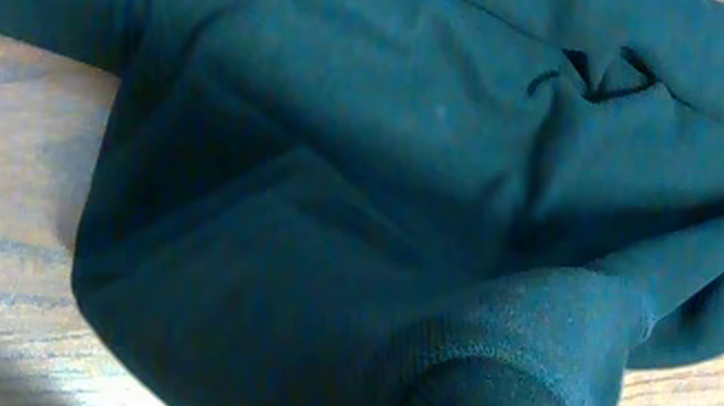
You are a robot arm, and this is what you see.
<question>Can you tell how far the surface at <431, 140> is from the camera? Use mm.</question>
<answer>323 millimeters</answer>
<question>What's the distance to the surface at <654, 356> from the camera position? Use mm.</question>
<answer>342 millimeters</answer>
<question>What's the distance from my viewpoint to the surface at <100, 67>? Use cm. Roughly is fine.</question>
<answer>28 centimeters</answer>
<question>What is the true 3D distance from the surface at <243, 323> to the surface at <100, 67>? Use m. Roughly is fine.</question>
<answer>0.12 meters</answer>
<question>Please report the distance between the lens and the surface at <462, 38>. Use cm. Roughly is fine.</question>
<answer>34 centimeters</answer>
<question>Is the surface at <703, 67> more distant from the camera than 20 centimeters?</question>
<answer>Yes</answer>
